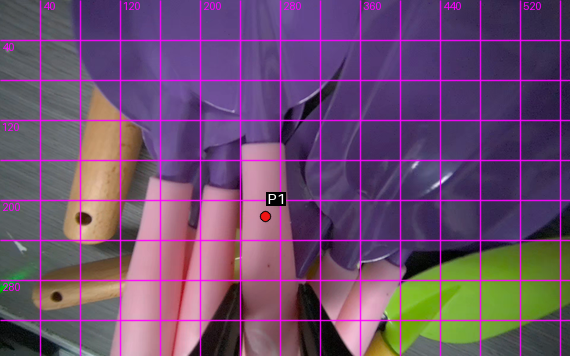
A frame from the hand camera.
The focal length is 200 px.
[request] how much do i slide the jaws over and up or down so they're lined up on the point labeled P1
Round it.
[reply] Left by 0 centimetres, up by 4 centimetres.
